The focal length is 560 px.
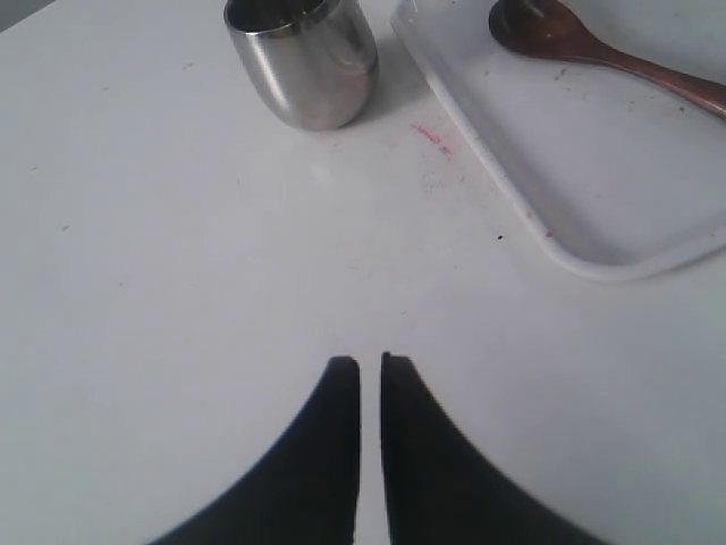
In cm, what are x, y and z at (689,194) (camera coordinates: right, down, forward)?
(19.3, -3.1, 33.2)

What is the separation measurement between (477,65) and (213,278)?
26.9 centimetres

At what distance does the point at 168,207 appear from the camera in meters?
0.457

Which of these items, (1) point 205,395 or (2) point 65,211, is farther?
(2) point 65,211

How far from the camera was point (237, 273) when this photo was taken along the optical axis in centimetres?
39.2

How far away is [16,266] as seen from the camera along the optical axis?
18.13 inches

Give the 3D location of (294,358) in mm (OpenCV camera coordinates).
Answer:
(-40, 66, 334)

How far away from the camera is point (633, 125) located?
14.75 inches

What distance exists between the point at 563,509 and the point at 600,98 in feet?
0.915

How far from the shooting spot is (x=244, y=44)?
1.254 ft

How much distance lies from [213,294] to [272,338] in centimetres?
6.5

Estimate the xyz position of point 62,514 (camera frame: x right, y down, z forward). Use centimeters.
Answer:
(-16.3, 14.6, 30.9)

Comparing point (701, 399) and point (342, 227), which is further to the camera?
point (342, 227)

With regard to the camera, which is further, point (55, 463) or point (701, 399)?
point (55, 463)

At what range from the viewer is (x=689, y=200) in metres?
0.330

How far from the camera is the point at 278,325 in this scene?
35.3 centimetres

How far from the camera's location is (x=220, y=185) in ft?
1.491

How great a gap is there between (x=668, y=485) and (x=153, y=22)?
26.71 inches

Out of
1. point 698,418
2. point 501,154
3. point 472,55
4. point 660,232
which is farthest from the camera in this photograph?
point 472,55

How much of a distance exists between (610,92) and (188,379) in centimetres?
34.4

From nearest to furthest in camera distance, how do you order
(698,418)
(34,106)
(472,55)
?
(698,418) < (472,55) < (34,106)

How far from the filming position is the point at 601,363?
0.928ft

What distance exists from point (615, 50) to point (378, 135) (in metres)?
0.182
